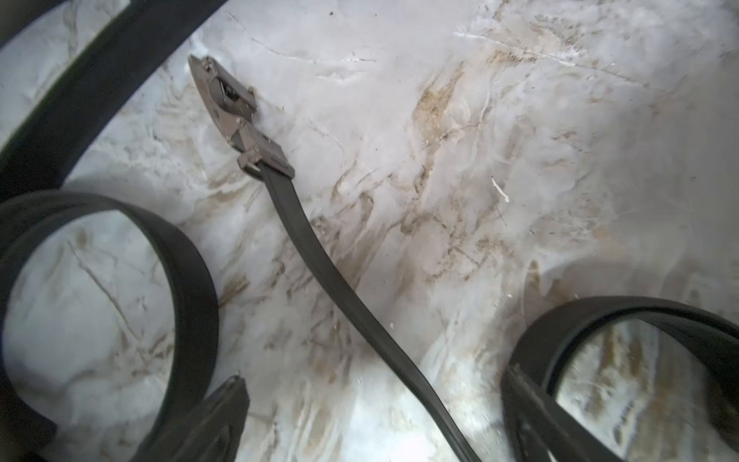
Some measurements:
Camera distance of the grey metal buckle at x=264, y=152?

approximately 0.151 m

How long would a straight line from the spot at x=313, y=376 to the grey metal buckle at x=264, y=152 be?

approximately 0.129 m

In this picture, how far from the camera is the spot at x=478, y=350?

approximately 0.156 m

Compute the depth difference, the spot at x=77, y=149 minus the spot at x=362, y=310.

approximately 0.028 m

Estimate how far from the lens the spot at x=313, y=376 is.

approximately 0.159 m

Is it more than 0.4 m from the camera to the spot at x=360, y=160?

no

